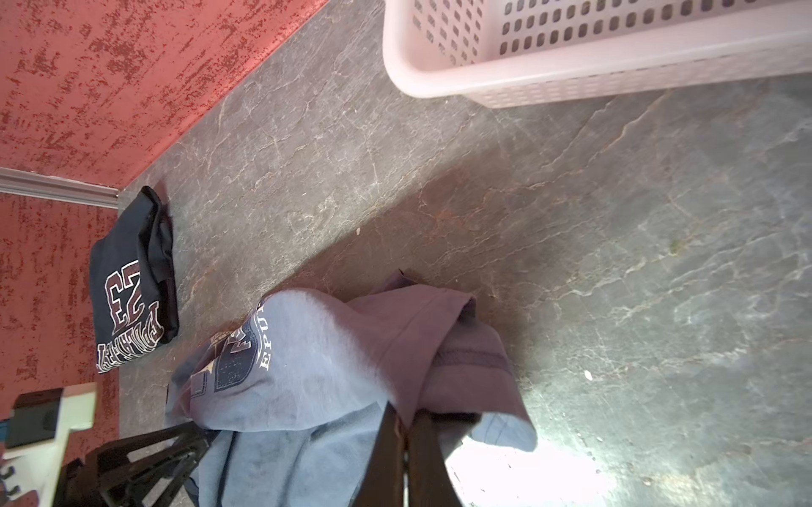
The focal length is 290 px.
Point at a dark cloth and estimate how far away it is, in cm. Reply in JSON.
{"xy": [133, 298], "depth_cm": 53.4}
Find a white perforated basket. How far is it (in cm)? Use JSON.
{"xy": [458, 50], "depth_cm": 21.7}
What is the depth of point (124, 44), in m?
0.381
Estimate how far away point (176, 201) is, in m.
0.522
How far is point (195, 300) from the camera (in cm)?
46.6
